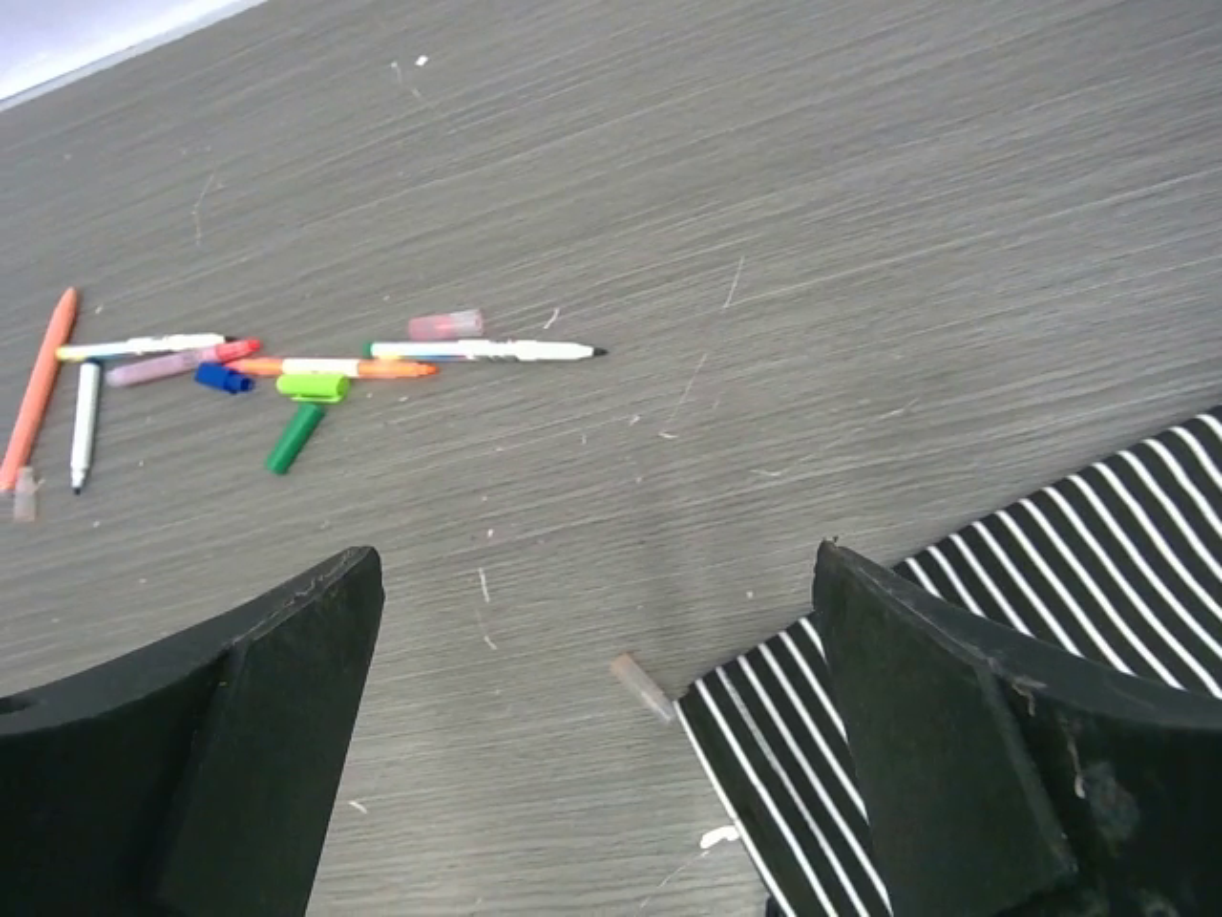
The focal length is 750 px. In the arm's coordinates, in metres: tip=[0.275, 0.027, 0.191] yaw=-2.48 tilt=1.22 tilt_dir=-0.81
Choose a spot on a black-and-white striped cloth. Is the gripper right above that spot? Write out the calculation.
Black-and-white striped cloth: at (1100, 564)
Going straight down, the gripper lands at: (716, 644)
Error right in the image ≈ 0.143 m
Error up in the image ≈ 0.023 m
Image right, in the arm's axes = (cos(yaw), sin(yaw)) = (cos(-2.48), sin(-2.48)) = (-0.789, -0.614)
Image up, in the arm's axes = (-sin(yaw), cos(yaw)) = (0.614, -0.789)
Move = error right × image right + error up × image up = 0.143 × (-0.789, -0.614) + 0.023 × (0.614, -0.789) = (-0.099, -0.106) m
Target = tip + move = (0.275, 0.027) + (-0.099, -0.106) = (0.176, -0.079) m
Length of the move = √((-0.099)² + (-0.106)²) = 0.145 m
Lined up (within 0.02 m)? 0.145 ≥ 0.02, so no
